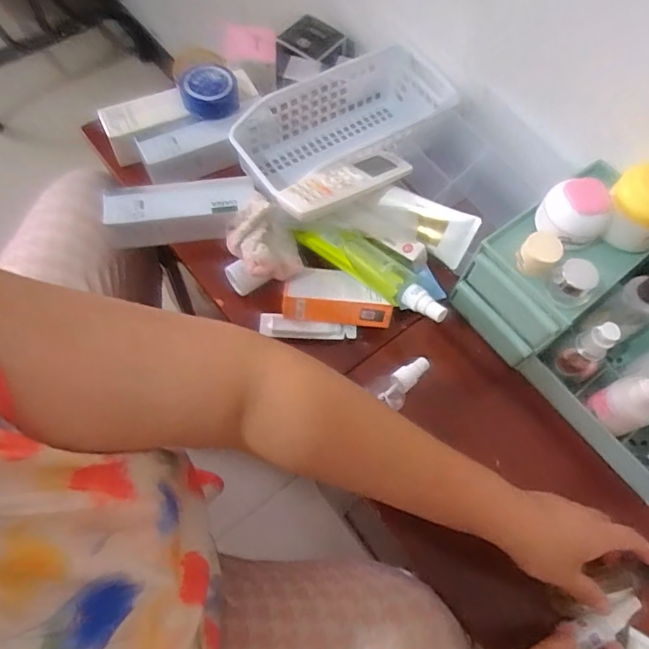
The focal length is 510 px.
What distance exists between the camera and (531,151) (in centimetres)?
60.0

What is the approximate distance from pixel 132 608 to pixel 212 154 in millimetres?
472

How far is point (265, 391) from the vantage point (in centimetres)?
35.8

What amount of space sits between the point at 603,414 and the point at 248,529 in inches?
25.90

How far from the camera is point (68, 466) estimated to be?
26.6 cm

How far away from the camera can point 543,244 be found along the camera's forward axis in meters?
0.459

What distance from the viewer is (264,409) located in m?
0.359

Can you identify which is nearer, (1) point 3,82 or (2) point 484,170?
(2) point 484,170

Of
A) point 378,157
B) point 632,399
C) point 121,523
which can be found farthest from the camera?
point 378,157

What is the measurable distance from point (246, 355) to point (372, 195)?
0.891 ft

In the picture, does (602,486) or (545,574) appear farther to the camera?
(602,486)

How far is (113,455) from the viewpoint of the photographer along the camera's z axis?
0.302 m

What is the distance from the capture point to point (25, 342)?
24.5 centimetres

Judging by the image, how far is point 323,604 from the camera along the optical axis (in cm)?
44.1

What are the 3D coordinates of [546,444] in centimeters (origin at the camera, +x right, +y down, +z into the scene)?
(24.4, 13.1, 56.3)

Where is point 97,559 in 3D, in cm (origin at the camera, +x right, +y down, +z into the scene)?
(-12.1, 12.5, 27.4)

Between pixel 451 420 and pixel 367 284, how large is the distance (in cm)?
18.5

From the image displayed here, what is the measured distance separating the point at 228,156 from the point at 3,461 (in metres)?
0.458

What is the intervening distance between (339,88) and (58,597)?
1.906 feet

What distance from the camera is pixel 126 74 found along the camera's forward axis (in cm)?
128.1

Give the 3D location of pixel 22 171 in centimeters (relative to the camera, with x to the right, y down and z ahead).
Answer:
(-75.8, -38.4, 129.0)

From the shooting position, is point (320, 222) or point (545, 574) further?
point (320, 222)

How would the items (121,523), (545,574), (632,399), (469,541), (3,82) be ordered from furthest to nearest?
(3,82), (469,541), (632,399), (545,574), (121,523)
